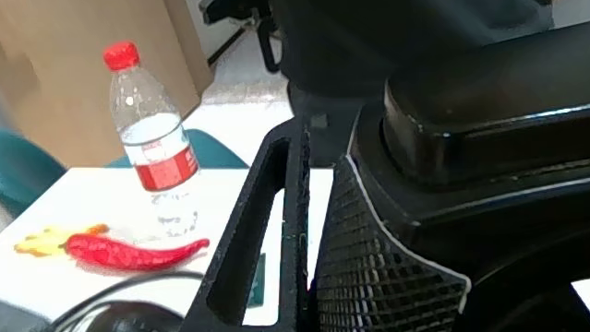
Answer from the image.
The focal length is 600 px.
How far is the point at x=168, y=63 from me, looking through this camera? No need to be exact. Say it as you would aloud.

Two hundred eighty-one centimetres.

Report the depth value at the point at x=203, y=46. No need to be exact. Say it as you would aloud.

Three hundred twenty-one centimetres.

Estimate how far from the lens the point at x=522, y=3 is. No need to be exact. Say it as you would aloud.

Sixty-nine centimetres.

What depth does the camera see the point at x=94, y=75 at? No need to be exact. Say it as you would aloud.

Two hundred thirty-five centimetres.

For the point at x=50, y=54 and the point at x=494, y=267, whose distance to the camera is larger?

The point at x=50, y=54.

